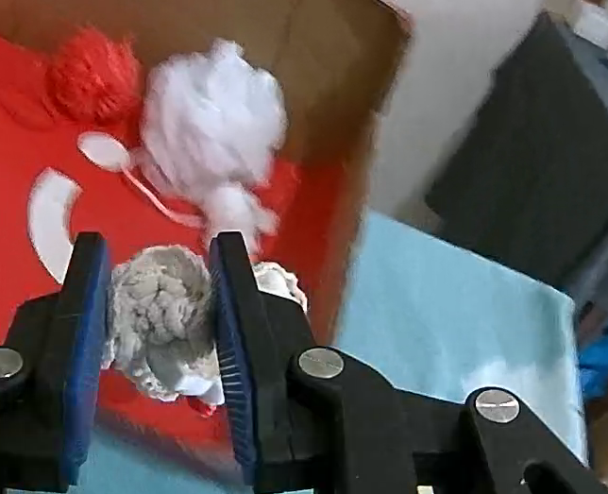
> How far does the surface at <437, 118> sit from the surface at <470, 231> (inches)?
I get 13.4 inches.
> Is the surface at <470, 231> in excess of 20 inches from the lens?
yep
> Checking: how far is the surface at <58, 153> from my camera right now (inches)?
Depth: 13.4 inches.
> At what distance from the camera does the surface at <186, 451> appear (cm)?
The surface at <186, 451> sits about 20.9 centimetres away.
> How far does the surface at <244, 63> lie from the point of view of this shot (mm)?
358 millimetres, roughly.
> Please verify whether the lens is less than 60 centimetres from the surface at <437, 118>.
nope
